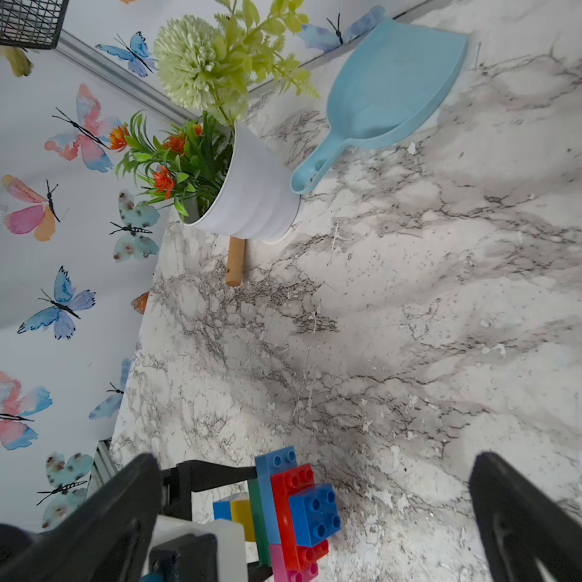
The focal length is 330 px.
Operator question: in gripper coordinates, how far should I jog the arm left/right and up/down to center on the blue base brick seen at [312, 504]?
3 millimeters to the right, 153 millimeters down.

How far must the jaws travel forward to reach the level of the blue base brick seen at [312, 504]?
About 87 millimeters.

